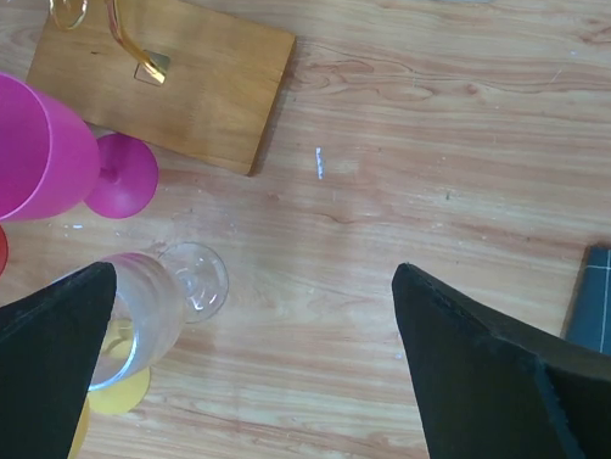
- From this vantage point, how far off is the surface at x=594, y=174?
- 38.7cm.
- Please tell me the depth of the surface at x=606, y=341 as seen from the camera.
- 37.0cm.
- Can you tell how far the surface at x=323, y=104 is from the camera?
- 39.5cm.
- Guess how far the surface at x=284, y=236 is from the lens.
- 39.9cm.
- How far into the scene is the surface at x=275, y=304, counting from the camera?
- 40.1cm.
